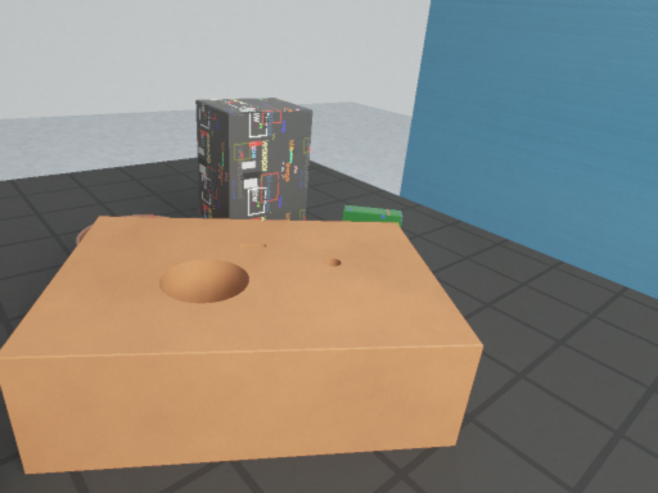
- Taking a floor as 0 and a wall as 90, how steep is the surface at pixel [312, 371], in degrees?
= 90
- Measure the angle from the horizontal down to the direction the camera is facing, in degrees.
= 26
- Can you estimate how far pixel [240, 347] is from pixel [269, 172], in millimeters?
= 169
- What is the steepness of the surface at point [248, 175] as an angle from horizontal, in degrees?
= 90
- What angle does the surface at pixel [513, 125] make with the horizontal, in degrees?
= 90
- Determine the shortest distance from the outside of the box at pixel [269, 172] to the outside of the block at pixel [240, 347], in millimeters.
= 22
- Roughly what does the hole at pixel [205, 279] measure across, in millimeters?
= 43
